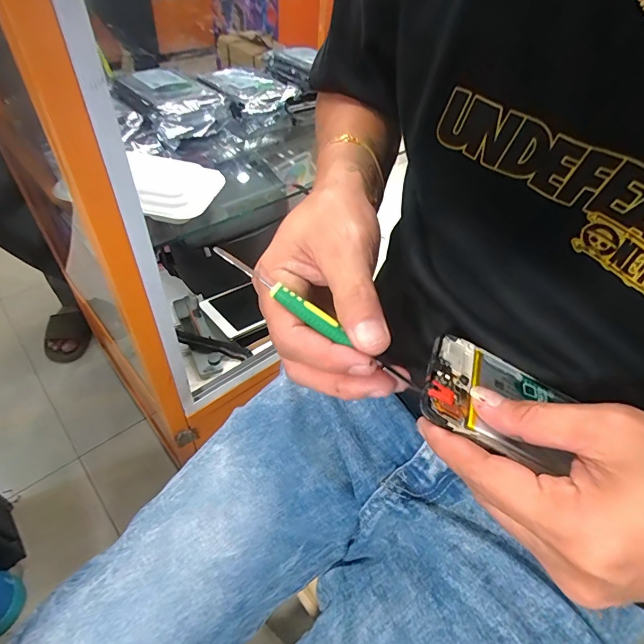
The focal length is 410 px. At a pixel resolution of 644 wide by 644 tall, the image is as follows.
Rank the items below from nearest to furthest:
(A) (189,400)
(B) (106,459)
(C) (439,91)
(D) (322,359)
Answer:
(D) (322,359) → (C) (439,91) → (A) (189,400) → (B) (106,459)

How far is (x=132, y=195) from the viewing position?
0.40 meters

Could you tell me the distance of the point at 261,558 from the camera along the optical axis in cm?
31.3

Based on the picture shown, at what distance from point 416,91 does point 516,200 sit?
0.297 ft

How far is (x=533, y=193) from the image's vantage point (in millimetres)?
226

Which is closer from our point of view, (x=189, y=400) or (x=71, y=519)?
(x=189, y=400)

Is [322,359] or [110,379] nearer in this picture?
[322,359]

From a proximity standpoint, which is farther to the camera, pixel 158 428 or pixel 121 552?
pixel 158 428

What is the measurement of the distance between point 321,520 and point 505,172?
28.1 cm

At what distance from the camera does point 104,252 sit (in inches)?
24.26

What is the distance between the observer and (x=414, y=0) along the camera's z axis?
0.23 meters

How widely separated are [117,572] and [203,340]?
417 millimetres

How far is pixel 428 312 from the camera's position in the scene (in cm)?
29.7

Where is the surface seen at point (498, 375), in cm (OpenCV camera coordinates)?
(10.2, 3.1, 24.0)

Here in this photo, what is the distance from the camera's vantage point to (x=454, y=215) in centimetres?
26.5

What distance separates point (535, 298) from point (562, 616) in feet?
0.67

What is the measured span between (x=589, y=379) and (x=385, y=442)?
0.503 ft

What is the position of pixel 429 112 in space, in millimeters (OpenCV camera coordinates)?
(64, -124, 244)

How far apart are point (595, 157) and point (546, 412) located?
121mm

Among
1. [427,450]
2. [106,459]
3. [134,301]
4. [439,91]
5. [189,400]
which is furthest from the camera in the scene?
[106,459]

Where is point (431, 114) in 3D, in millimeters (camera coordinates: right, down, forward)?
(65, -123, 244)

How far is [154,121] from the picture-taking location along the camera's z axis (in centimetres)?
59.4

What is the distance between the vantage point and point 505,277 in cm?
25.0
